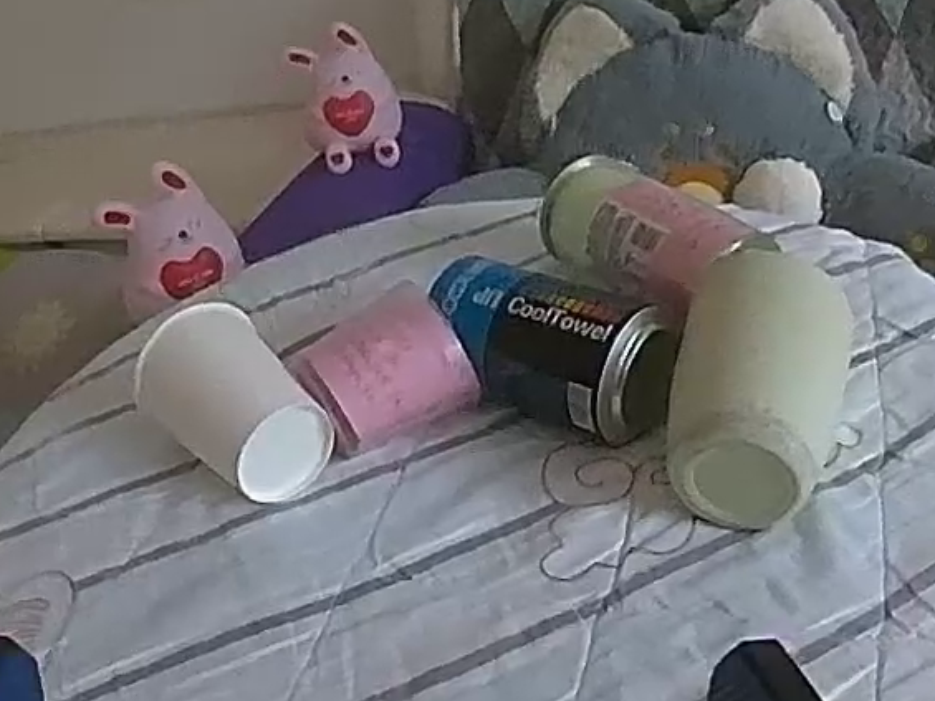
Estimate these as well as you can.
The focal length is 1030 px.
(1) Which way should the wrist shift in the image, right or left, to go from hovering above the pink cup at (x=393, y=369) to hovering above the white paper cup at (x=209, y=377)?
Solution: left
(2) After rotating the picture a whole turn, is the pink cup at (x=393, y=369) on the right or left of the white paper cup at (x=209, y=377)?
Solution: right
